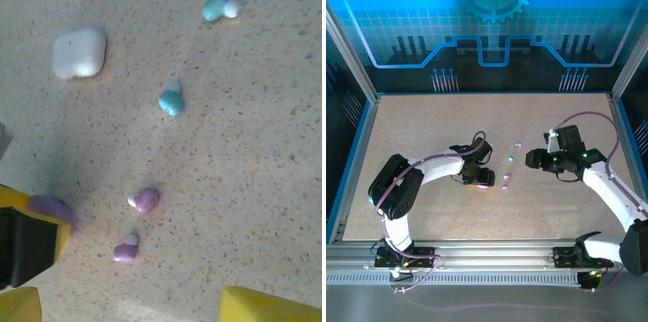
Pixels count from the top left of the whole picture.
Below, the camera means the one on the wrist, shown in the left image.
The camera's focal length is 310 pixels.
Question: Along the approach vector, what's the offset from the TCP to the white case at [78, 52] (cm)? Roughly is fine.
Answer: 24 centimeters

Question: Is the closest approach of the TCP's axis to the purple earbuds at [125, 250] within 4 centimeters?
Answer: no

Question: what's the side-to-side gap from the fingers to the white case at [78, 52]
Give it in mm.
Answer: 45 millimeters to the left

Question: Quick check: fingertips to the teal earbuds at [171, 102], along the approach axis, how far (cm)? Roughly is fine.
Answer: 18 centimeters

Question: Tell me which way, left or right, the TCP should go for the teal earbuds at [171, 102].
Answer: right

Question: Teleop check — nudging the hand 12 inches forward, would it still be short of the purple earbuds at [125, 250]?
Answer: no

